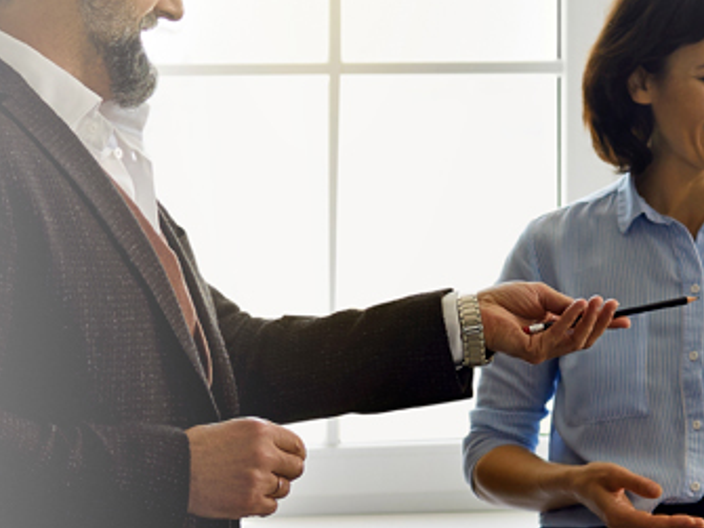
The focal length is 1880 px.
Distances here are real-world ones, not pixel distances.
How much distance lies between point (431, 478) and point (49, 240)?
1.63m

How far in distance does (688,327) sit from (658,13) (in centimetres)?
34

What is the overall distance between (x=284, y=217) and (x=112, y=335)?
1492mm

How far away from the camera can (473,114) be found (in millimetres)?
3063

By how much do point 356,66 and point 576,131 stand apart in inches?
14.6

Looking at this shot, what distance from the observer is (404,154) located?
3.06m

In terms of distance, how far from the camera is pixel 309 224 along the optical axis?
3.04m

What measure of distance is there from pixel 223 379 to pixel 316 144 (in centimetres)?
139

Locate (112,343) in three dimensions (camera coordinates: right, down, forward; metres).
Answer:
(-0.20, 0.07, 1.55)

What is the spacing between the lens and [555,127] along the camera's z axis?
308 cm

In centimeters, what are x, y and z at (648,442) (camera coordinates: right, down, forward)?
(31, 19, 198)

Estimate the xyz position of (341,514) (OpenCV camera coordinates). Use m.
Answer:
(-0.02, 0.41, 3.04)

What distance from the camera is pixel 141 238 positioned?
5.22ft

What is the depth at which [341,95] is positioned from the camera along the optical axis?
3040mm

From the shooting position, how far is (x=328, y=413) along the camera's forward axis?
195 cm

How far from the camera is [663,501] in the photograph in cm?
195

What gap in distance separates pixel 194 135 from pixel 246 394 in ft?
3.66

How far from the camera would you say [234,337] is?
1983mm
